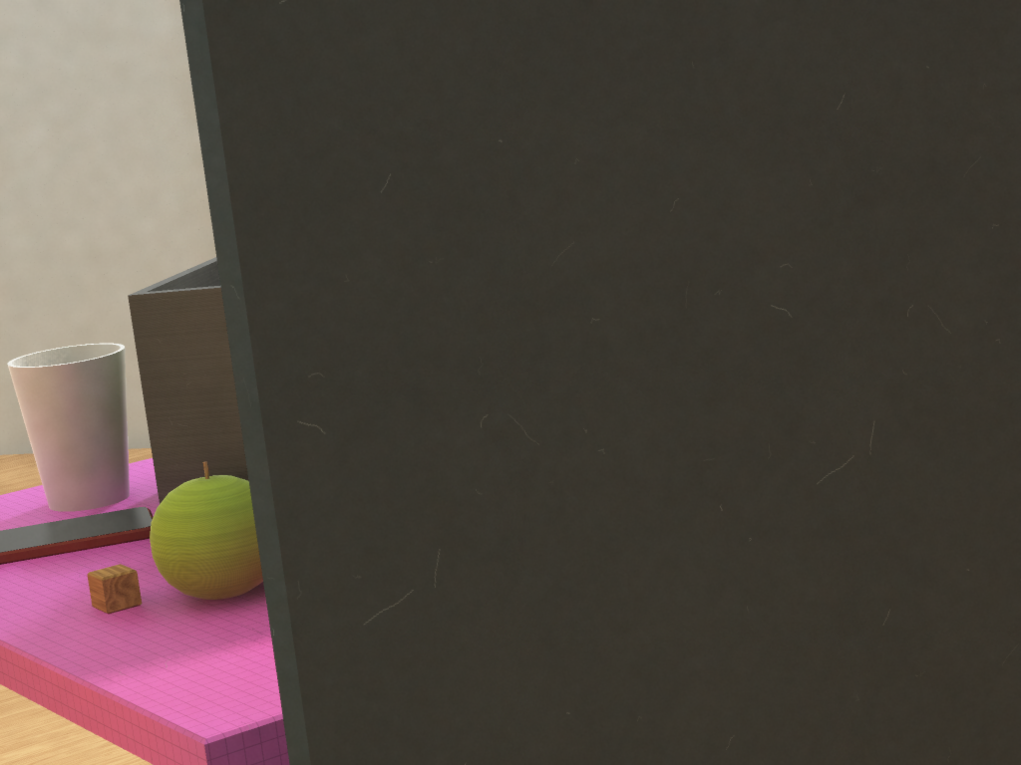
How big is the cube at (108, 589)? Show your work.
True size: about 3.0 cm
Edge pixels: (90, 593), (139, 584)
Size in the image = sqrt((139 - 90)^2 + (593 - 584)^2) = 50 px
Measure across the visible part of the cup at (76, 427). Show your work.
True size: about 7.1 cm
Edge pixels: (28, 435), (126, 420)
Size in the image = sqrt((126 - 28)^2 + (435 - 420)^2) = 99 px
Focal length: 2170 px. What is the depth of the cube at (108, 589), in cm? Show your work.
Distance = focal length * true size / size in the image = 2170 * 3.0 / 50 = 130.2 cm
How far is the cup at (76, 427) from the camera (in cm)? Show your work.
Distance = focal length * true size / size in the image = 2170 * 7.1 / 99 = 155.6 cm
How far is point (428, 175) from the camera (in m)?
0.944
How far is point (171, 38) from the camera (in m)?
5.322
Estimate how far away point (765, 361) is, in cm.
106.5
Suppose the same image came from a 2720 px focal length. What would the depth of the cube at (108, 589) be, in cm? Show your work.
Distance = focal length * true size / size in the image = 2720 * 3.0 / 50 = 163.2 cm
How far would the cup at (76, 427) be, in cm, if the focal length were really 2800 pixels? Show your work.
Distance = focal length * true size / size in the image = 2800 * 7.1 / 99 = 200.8 cm
